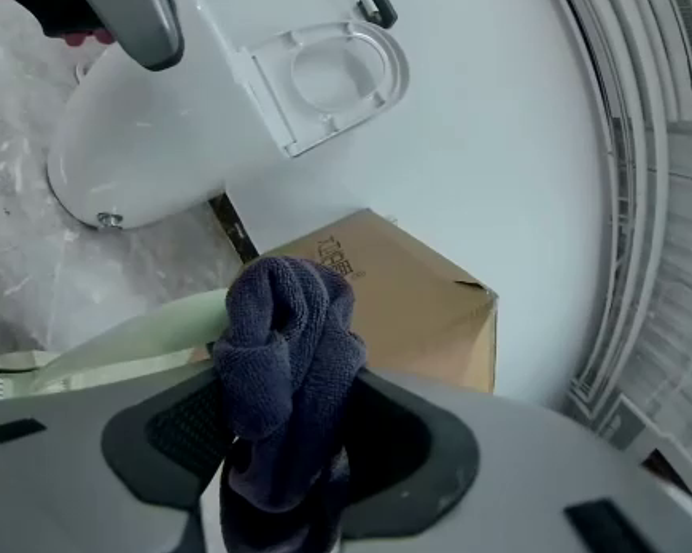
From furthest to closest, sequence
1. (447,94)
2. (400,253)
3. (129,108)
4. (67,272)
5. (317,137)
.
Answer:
(447,94), (317,137), (400,253), (67,272), (129,108)

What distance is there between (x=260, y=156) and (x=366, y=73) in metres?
0.607

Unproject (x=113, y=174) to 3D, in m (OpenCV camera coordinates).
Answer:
(-0.362, -0.156, 0.245)

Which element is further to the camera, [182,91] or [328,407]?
[182,91]

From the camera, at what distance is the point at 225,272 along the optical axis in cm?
87.1

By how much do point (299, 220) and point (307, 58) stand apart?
647 mm

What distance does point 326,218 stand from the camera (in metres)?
1.056

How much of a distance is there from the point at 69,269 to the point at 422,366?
631 mm

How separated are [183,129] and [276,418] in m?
0.352

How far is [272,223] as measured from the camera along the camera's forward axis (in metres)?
1.020

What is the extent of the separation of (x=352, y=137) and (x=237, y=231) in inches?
26.13

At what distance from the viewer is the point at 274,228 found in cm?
103.1

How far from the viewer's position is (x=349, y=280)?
22.36 inches

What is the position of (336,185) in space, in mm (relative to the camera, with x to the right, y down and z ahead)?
(-32, -395, 999)

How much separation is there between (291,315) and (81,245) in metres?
0.510

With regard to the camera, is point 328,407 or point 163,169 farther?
point 163,169

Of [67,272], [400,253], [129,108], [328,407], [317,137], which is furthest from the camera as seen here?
[317,137]

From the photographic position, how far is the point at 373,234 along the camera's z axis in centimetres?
74.3

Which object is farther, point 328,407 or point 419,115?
point 419,115

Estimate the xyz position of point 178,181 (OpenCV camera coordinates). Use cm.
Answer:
(-27.7, -15.6, 31.8)

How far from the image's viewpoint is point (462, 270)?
457 millimetres

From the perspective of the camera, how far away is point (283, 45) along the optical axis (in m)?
0.494

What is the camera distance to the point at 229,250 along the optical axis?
0.984 meters
